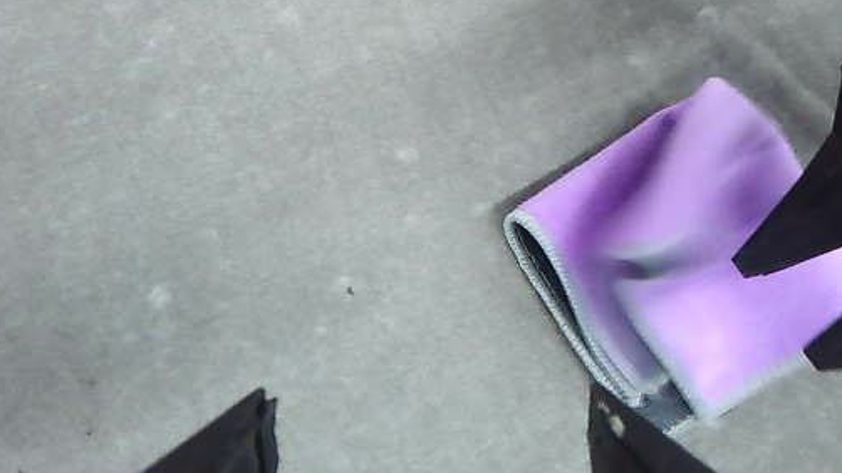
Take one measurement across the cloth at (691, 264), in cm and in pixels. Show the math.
Real size ≈ 12.8 cm
Edge pixels: (615, 143), (766, 381)
Apparent size = √((766 − 615)² + (381 − 143)²) = 282 px
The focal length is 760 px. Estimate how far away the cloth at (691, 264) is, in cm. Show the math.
Depth = focal length × real size / apparent size = 760 × 12.8 / 282 = 34.5 cm
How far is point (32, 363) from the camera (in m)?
0.317
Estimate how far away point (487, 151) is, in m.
0.367
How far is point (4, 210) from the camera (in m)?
0.331
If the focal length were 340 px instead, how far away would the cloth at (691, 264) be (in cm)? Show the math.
Depth = focal length × real size / apparent size = 340 × 12.8 / 282 = 15.4 cm
